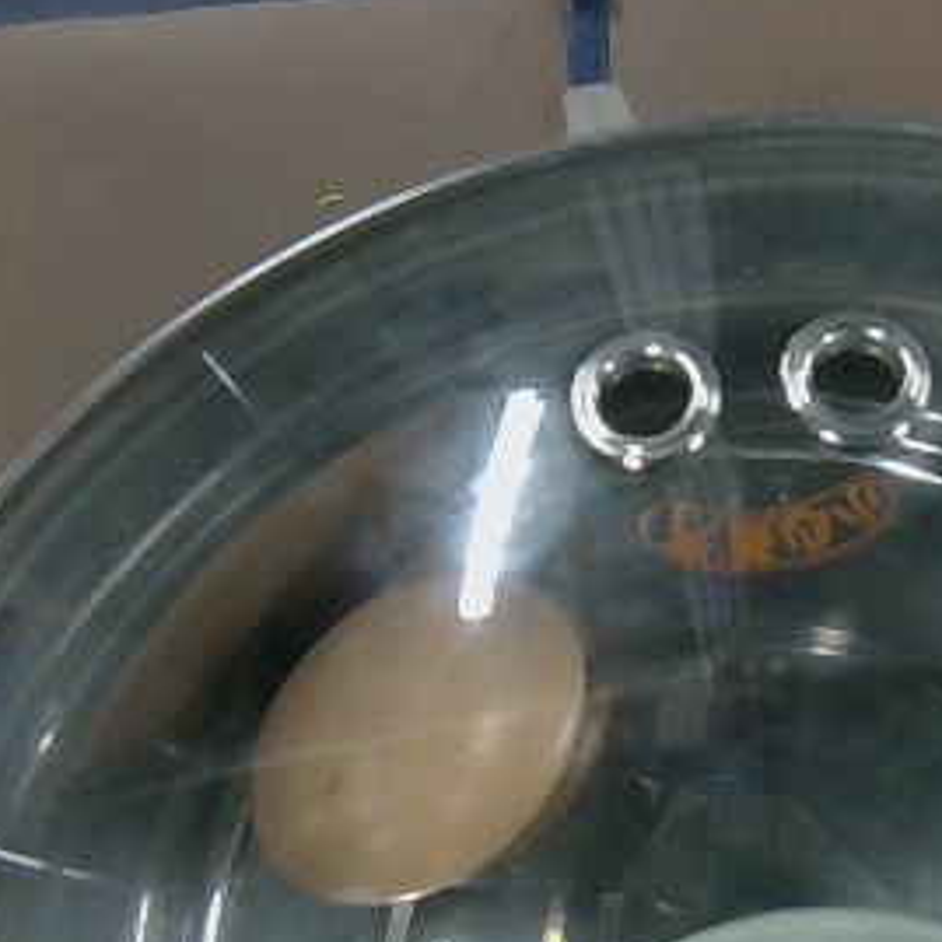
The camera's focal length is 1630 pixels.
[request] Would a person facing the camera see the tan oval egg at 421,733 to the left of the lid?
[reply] no
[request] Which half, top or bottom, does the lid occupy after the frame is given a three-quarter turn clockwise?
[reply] top
